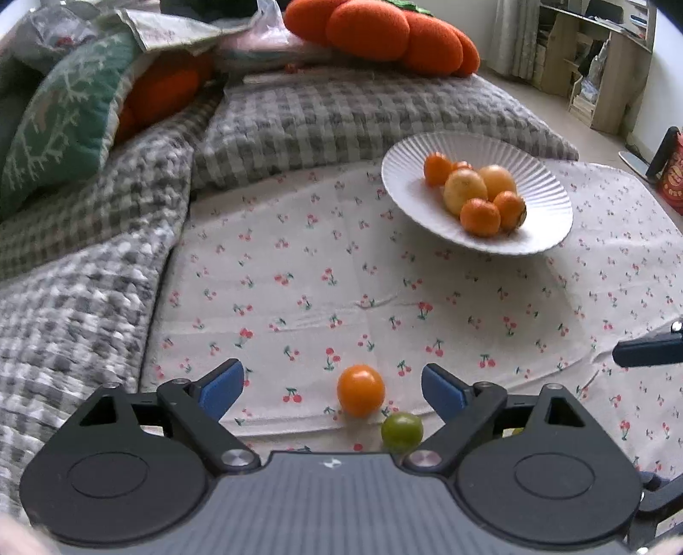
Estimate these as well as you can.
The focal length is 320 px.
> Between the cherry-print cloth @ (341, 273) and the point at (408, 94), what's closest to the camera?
The cherry-print cloth @ (341, 273) is closest.
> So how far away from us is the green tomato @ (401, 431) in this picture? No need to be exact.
Around 19 centimetres.
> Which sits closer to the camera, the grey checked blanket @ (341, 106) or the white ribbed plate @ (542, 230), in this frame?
The white ribbed plate sits closer.
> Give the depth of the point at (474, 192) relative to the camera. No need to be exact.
Looks like 27 centimetres.
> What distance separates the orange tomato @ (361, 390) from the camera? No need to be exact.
Roughly 20 centimetres.
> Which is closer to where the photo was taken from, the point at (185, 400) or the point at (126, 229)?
Should be the point at (185, 400).
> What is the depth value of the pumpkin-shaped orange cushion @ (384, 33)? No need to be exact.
Looks like 35 centimetres.
